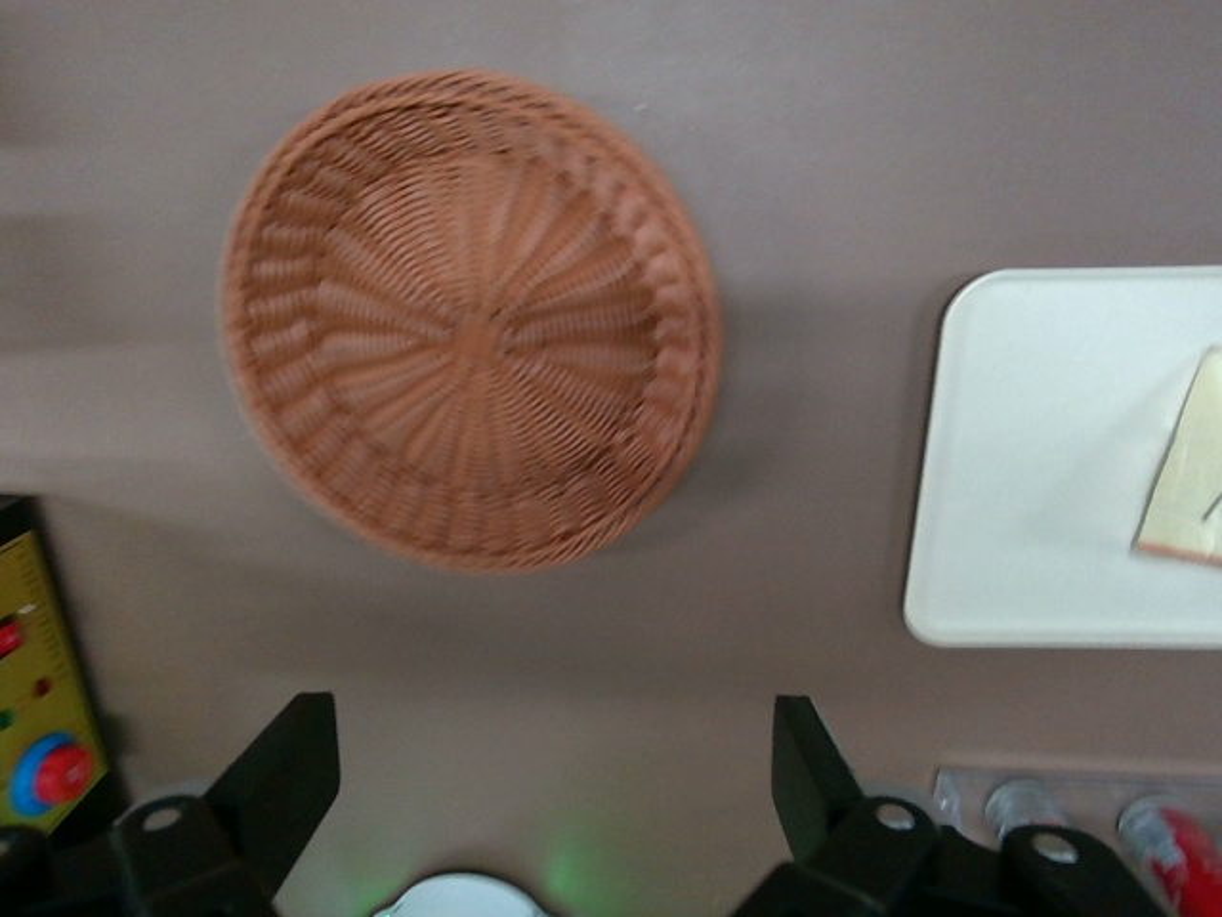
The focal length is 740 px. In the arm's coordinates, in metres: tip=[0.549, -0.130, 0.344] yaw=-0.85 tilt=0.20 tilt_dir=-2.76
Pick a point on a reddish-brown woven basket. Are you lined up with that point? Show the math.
Reddish-brown woven basket: pixel (472, 325)
Where the gripper would land: (628, 370)
Error right in the image ~ -0.100 m
Error up in the image ~ 0.029 m
Image right, in the arm's axes = (cos(yaw), sin(yaw)) = (cos(-0.85), sin(-0.85)) = (0.660, -0.751)
Image up, in the arm's axes = (-sin(yaw), cos(yaw)) = (0.751, 0.660)
Move = error right * image right + error up * image up = -0.100 * (0.660, -0.751) + 0.029 * (0.751, 0.660) = (-0.044, 0.094) m
New position = tip + move = (0.549, -0.130) + (-0.044, 0.094) = (0.505, -0.036) m
Length of the move = sqrt((-0.044)**2 + 0.094**2) = 0.104 m
Lined up (within 0.02 m)? 0.104 >= 0.02, so no
